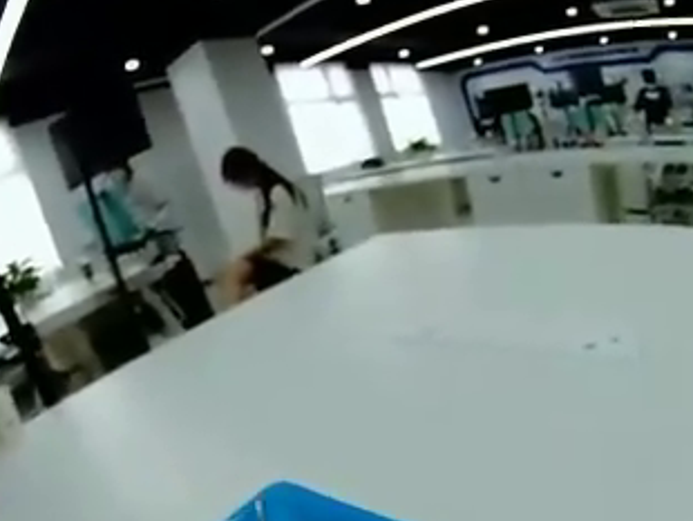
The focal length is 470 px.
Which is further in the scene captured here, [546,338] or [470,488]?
[546,338]

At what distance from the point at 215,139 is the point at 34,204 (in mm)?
1748

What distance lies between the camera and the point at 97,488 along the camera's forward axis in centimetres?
37.3

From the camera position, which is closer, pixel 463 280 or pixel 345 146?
pixel 463 280

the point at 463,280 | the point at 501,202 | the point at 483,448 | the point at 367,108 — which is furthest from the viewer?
the point at 367,108

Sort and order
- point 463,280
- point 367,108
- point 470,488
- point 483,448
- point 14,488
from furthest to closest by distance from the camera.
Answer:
point 367,108, point 463,280, point 14,488, point 483,448, point 470,488

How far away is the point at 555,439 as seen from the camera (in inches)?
12.48

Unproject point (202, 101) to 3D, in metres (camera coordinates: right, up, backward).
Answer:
(-1.229, 1.494, -4.011)

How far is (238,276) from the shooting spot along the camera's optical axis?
232.3 centimetres

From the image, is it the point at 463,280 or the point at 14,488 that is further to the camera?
the point at 463,280

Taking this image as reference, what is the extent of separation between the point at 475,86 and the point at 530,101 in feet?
4.215

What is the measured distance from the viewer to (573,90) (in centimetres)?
471.1

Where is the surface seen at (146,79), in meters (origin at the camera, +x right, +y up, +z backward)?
(-1.927, 1.970, -4.336)

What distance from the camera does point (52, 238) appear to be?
3.682 meters

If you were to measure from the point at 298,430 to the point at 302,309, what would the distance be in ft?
1.242

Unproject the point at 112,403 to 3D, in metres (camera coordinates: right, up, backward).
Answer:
(-0.326, -0.193, -0.580)

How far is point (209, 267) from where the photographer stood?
4.602 m

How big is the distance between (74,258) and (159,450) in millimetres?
4087

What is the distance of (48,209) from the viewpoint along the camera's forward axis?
3.672 m

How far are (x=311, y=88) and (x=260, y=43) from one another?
40.09 inches

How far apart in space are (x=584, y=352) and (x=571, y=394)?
0.082 metres

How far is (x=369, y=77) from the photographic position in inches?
243.71

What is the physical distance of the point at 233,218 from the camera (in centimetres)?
428.7
